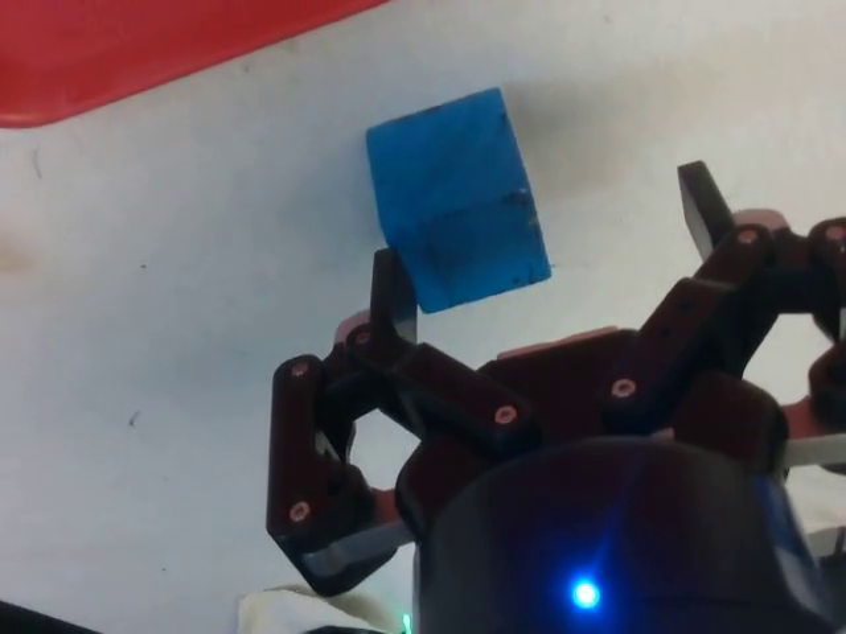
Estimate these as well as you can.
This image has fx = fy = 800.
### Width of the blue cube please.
48 millimetres.

